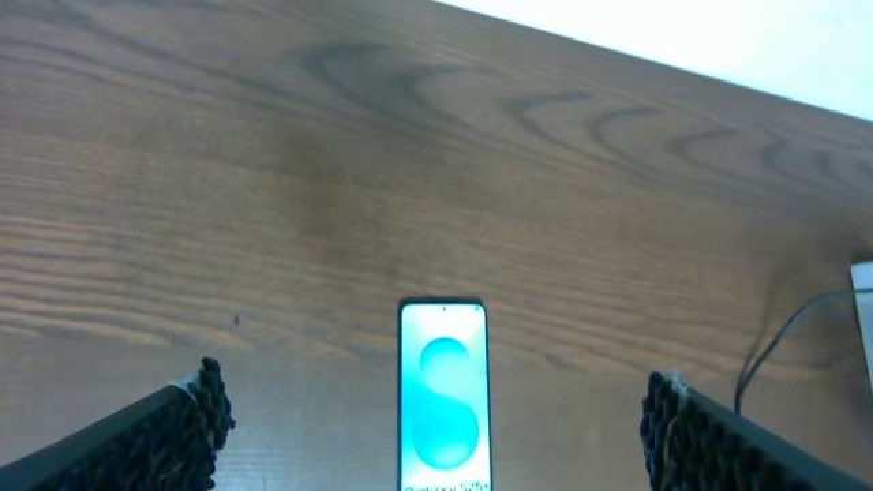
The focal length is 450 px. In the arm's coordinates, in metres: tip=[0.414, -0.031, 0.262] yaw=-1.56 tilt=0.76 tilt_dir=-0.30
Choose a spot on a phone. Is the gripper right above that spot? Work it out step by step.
Phone: pixel (444, 393)
Going straight down, the gripper lands at: (339, 374)
Gap right in the picture ≈ 0.082 m
Gap up in the picture ≈ -0.015 m
Picture right, in the arm's axes = (cos(yaw), sin(yaw)) = (cos(-1.56), sin(-1.56)) = (0.011, -1.000)
Picture up, in the arm's axes = (-sin(yaw), cos(yaw)) = (1.000, 0.011)
Move = gap right × picture right + gap up × picture up = 0.082 × (0.011, -1.000) + (-0.015) × (1.000, 0.011) = (-0.014, -0.082) m
Target = tip + move = (0.414, -0.031) + (-0.014, -0.082) = (0.400, -0.113) m
Distance to move = √((-0.014)² + (-0.082)²) = 0.083 m
Lined up (within 0.02 m)? 0.083 ≥ 0.02, so no
